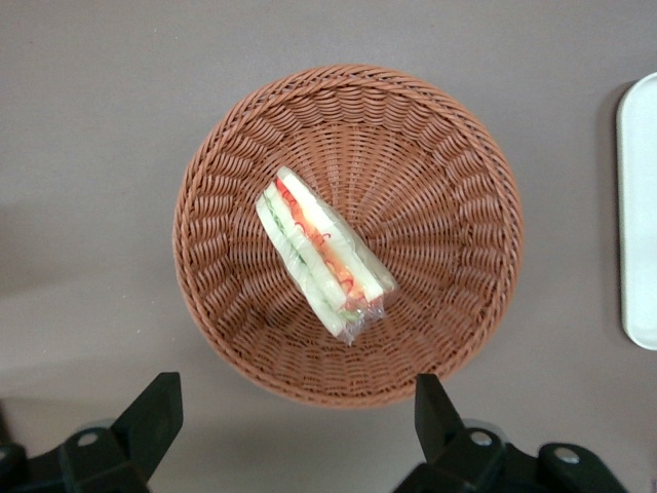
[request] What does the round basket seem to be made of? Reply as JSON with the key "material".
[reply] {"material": "woven wicker"}
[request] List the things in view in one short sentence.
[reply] There is a wrapped sandwich in a round brown basket, part of a white object with rounded corners, and two black gripper fingers, all over a grey surface.
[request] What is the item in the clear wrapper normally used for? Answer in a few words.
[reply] Eating as a snack or light meal
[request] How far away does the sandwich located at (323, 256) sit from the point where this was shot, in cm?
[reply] 28.8 cm
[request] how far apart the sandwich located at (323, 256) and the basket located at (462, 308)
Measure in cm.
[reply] 15.6 cm
